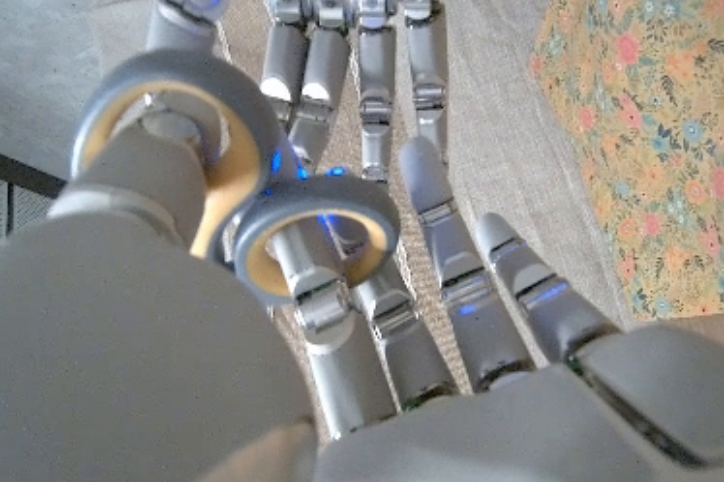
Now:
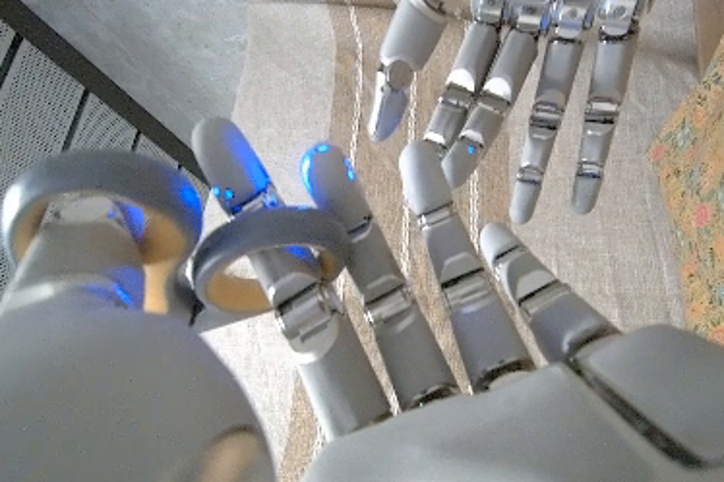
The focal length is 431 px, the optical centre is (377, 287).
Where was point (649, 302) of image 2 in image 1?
[561, 213]
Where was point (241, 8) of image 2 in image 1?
[80, 19]
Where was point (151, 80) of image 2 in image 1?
[5, 123]
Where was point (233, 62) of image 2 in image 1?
[92, 80]
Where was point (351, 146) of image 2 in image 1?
hidden
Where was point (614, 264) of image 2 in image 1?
[522, 186]
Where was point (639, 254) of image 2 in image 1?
[543, 170]
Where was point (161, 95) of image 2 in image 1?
[23, 137]
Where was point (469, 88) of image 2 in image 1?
moved
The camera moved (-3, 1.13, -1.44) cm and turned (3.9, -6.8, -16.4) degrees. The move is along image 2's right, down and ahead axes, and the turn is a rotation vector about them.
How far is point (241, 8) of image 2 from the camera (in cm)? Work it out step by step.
Same point in image 1: (80, 19)
Lens distortion: small, but non-square pixels can throw off triangulation
Estimated depth ≈ 108.5 cm
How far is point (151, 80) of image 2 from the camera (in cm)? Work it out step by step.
Same point in image 1: (5, 123)
Lens distortion: small, but non-square pixels can throw off triangulation
Estimated depth ≈ 138.5 cm
